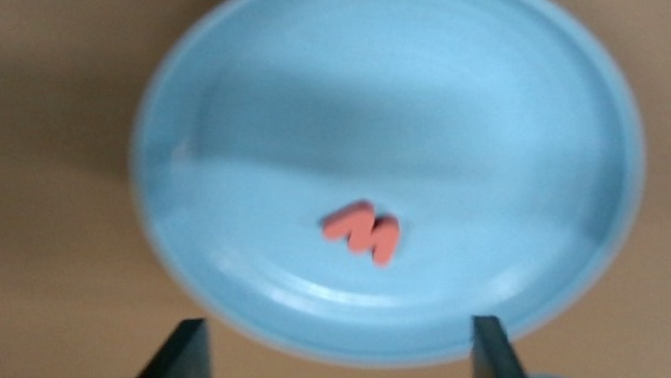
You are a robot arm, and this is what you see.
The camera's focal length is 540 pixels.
The displacement from the fingertips to the blue plate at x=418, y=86 in the end-effector frame is 0.028m to the right, 0.073m up and 0.056m forward.
